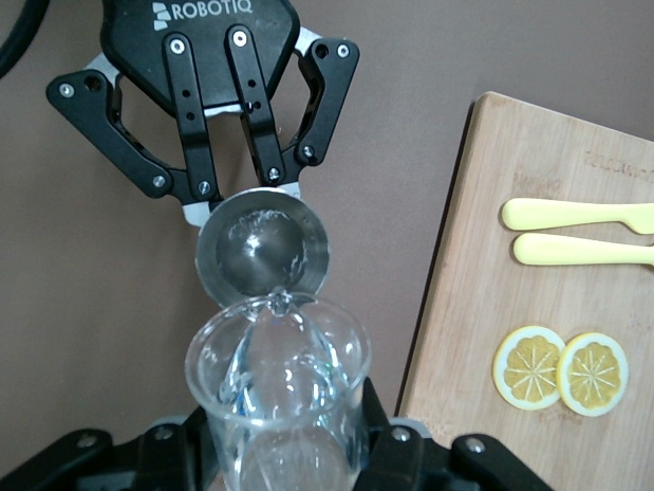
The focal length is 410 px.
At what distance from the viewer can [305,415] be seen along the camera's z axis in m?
0.109

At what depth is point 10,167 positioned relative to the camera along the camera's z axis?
0.269m

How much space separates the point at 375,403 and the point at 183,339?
19.2cm

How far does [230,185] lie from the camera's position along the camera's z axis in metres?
0.282

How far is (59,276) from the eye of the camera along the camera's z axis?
27.1cm

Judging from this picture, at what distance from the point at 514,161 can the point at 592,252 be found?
81 millimetres

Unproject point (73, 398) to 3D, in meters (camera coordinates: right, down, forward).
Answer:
(-0.171, 0.103, 0.271)

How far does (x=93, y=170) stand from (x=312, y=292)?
0.686 ft

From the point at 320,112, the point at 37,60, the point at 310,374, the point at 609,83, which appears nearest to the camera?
the point at 310,374

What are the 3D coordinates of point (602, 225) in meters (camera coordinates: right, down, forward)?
(0.191, -0.014, 0.281)

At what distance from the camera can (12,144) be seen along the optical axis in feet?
0.883

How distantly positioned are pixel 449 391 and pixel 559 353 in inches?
3.20

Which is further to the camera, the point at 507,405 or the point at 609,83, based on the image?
the point at 609,83

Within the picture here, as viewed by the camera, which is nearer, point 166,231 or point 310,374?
point 310,374

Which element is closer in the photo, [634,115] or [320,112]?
[320,112]

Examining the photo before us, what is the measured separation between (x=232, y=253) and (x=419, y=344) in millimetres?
179

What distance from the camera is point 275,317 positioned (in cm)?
13.7

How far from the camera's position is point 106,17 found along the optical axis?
12.4cm

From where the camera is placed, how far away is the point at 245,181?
283mm

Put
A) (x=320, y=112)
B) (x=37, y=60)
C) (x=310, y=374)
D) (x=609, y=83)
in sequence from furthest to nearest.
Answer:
(x=609, y=83) → (x=37, y=60) → (x=320, y=112) → (x=310, y=374)

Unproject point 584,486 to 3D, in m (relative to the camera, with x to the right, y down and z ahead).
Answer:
(0.183, 0.171, 0.286)

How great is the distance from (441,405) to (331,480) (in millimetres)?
184

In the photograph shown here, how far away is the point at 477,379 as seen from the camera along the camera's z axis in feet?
0.911
